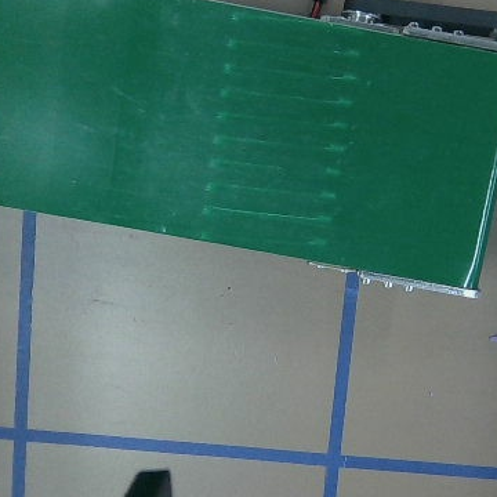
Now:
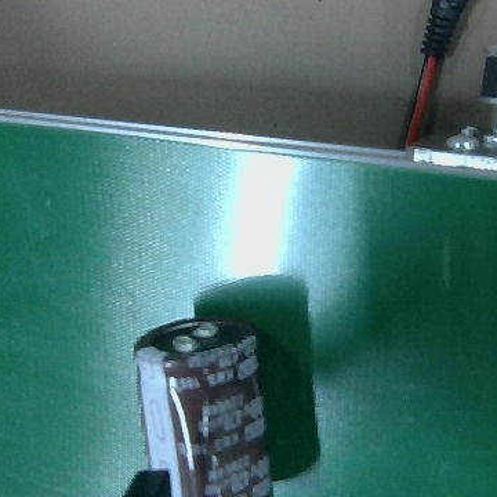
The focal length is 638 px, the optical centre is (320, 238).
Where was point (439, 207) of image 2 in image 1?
[333, 38]
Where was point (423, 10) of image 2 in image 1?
out of view
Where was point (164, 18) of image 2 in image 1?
out of view
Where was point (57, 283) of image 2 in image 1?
[151, 70]
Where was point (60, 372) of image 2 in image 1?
[144, 116]
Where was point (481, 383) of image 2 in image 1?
[345, 108]
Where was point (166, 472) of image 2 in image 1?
on the gripper
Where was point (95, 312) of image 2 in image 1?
[171, 84]
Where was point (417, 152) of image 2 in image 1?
[325, 17]
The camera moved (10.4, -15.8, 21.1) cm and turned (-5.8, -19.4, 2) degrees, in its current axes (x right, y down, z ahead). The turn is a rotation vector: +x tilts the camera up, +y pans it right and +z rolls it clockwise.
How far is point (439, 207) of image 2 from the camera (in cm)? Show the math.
In image 1: (333, 38)
Lens distortion: small
Corrected for the turn = (333, 38) rotated by (5.8, 19.4, -2) degrees = (555, -57)
Disparity in y = -57 - 207 = -264 px
Pixels from centre = -57 - 238 = -295 px
Depth = (focal length · move down - pixels from centre · move ahead) / disparity = (638 · (-15.8) - (-295) · 21.1) / (-264) = (-10080.4 - (-6224.5)) / (-264) = -3855.9 / (-264) = 14.6 cm
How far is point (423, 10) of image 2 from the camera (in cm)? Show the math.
In image 1: out of view, so can't triangulate
Depth by eye ≈ 20.3 cm
